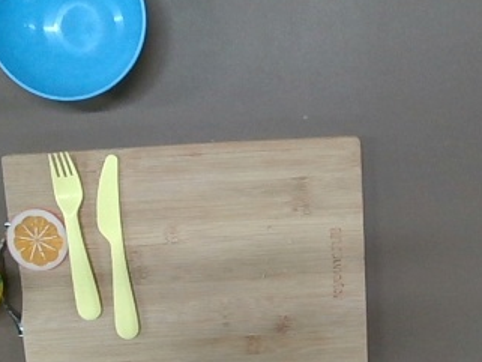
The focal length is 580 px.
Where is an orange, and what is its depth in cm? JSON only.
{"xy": [35, 233], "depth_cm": 53.8}
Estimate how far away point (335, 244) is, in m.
0.547
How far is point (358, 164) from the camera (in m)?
0.537
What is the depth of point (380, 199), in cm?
55.5
